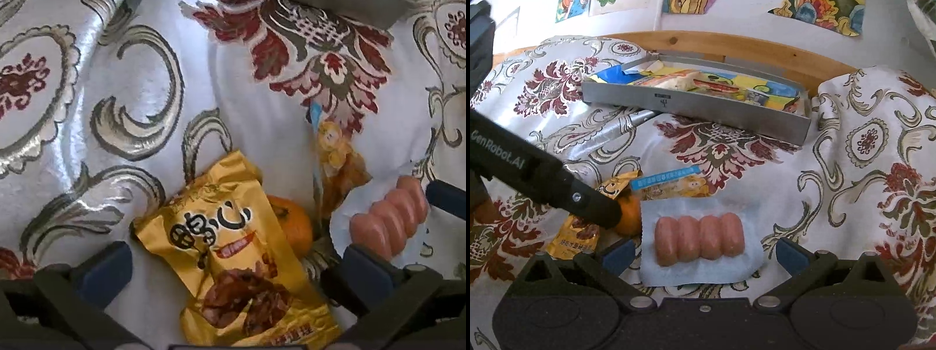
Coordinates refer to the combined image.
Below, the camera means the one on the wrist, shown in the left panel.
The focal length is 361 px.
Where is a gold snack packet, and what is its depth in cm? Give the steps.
Pixel: (235, 260)
Endpoints: (187, 298), (290, 244)
Size in the image = √((290 - 187)² + (298 - 244)²) = 116 px
Real size ≈ 5.0 cm
Depth = focal length · real size / size in the image = 361 · 5.0 / 116 = 15.6 cm
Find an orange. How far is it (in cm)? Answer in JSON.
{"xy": [293, 223], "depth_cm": 16.6}
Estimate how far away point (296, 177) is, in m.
0.188
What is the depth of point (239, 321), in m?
0.142
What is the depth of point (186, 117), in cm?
16.5
